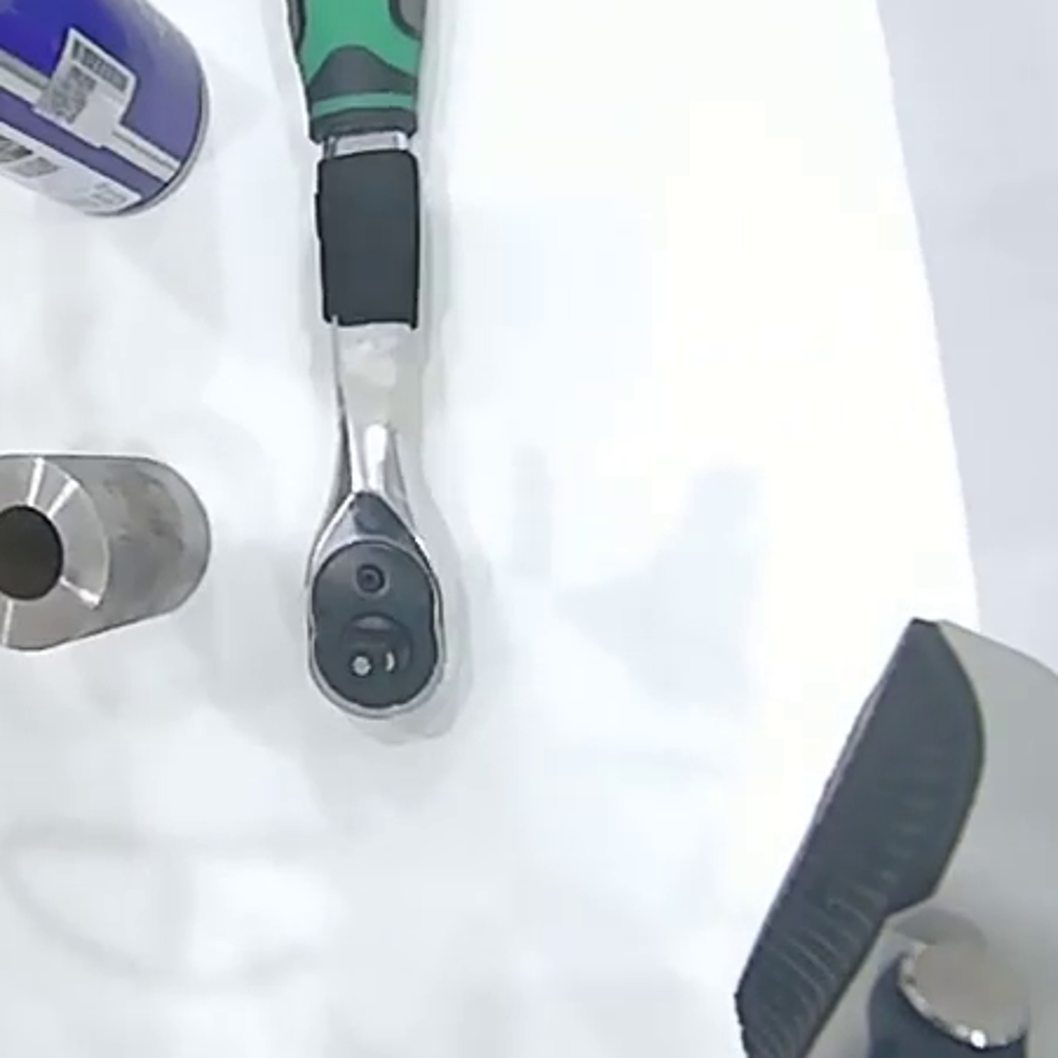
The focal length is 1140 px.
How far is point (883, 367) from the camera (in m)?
0.218
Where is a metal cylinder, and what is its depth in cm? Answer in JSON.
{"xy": [62, 550], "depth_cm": 21.6}
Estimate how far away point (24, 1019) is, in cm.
29.3
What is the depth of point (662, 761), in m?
0.240
